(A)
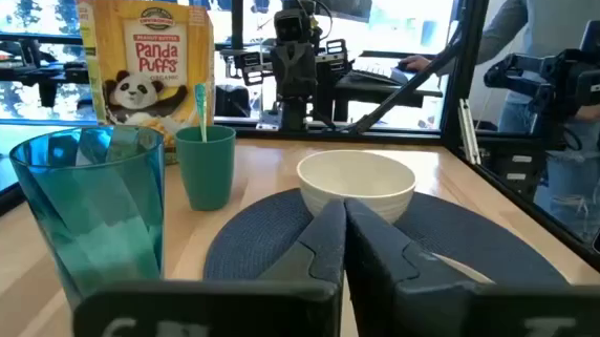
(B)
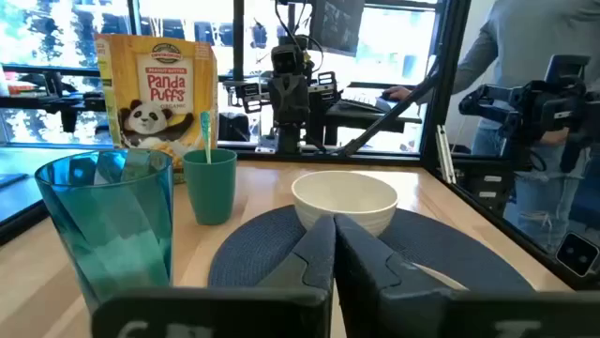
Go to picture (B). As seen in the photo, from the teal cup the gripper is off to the right.
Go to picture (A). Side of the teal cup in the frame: left.
